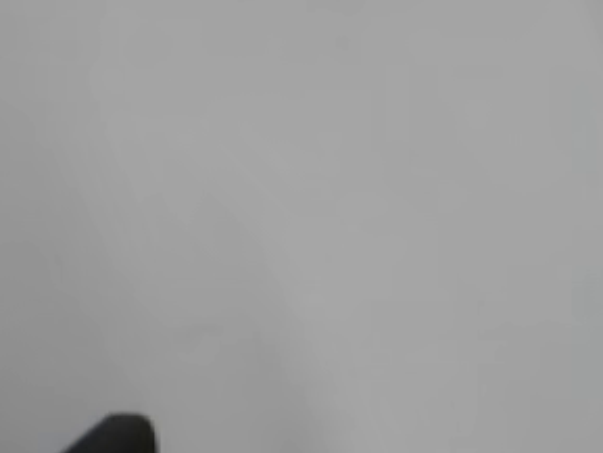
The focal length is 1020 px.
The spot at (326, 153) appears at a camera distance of 0.45 meters.
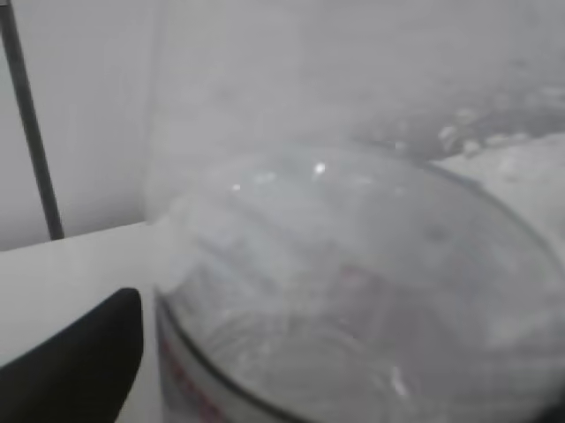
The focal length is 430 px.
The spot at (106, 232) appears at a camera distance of 0.26 meters.
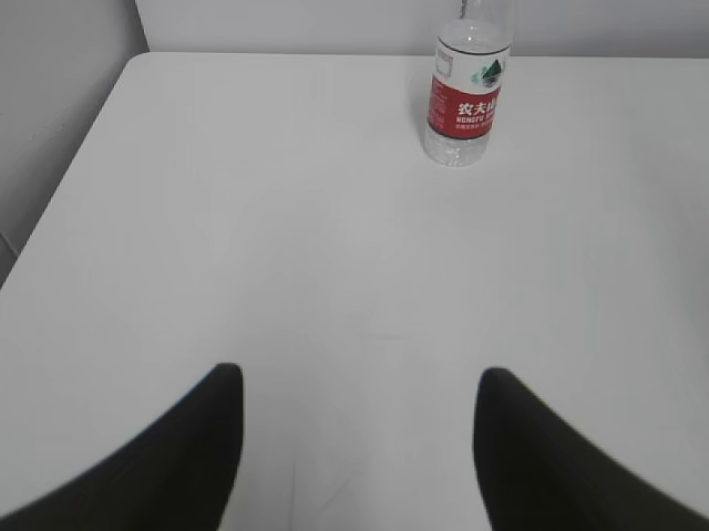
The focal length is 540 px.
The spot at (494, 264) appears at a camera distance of 0.46 meters.
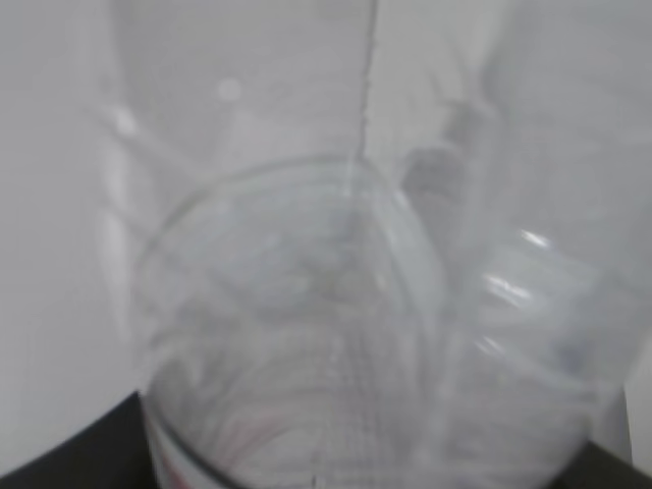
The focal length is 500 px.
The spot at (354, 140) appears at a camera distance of 0.30 meters.
